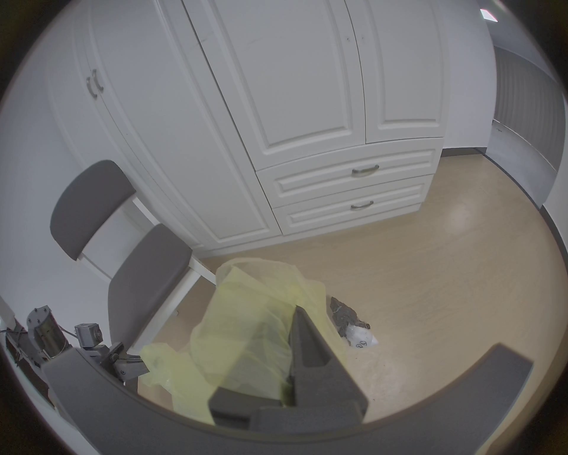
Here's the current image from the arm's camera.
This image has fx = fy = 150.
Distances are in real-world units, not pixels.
how far the point at 372,203 from the point at 373,145 Answer: That's roughly 27.6 cm.
Along the viewing direction, how far away is the point at 232,253? Answer: The camera is 89.3 cm from the point at 232,253.
Please tell me the depth of the point at 311,203 as seen from the camera. Answer: 63.7 cm from the camera.
Measure the straight-line distance from the point at 287,182 to the point at 232,253. Answer: Straight line: 56.7 cm.
What's the z-distance of the point at 372,203 from the camera? Answer: I'd say 64.4 cm.
Estimate the distance between the camera and the point at 152,285. Answer: I'd say 30.0 cm.
How far from the camera would you say the point at 373,145 is? Answer: The camera is 45.1 cm from the point at 373,145.
Check whether the distance from the camera to the point at 287,182 exceeds 100 cm. (yes/no) Answer: no
